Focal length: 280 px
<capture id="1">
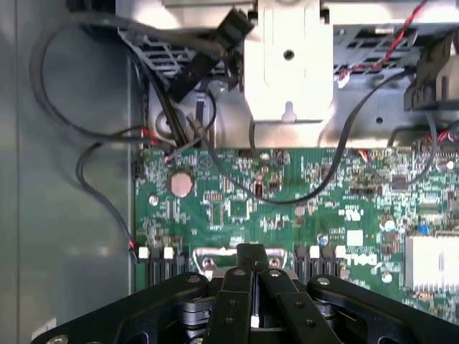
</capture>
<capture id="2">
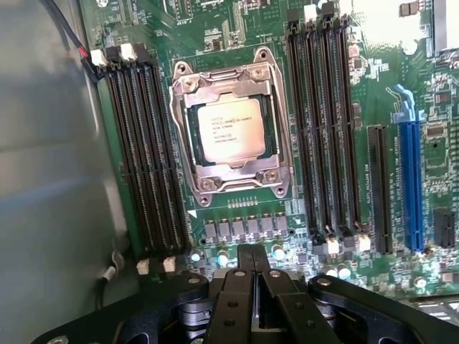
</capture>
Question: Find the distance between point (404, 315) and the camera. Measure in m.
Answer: 0.081 m

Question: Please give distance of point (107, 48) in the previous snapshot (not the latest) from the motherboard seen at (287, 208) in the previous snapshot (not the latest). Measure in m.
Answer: 0.183 m

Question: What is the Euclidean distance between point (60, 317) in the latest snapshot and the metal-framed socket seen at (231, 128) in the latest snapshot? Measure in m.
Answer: 0.146 m

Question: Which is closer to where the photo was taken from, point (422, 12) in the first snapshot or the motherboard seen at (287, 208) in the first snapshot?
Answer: point (422, 12) in the first snapshot

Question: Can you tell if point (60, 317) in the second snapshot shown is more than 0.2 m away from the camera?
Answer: no

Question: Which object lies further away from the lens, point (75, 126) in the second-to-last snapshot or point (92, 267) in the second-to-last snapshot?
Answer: point (92, 267) in the second-to-last snapshot

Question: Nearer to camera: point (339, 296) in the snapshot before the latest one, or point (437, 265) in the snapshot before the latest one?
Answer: point (339, 296) in the snapshot before the latest one

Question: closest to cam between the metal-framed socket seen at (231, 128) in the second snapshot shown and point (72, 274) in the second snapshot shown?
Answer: point (72, 274) in the second snapshot shown

